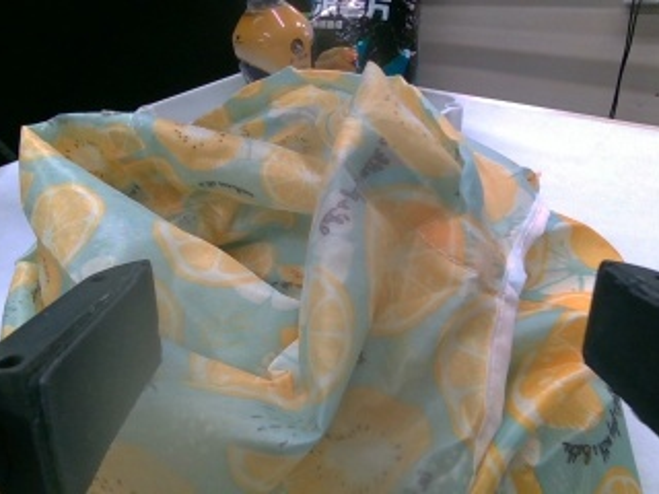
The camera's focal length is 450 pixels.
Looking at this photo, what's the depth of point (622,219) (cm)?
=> 30.5 centimeters
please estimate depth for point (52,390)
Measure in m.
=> 0.054 meters
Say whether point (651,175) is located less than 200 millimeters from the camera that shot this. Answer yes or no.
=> No
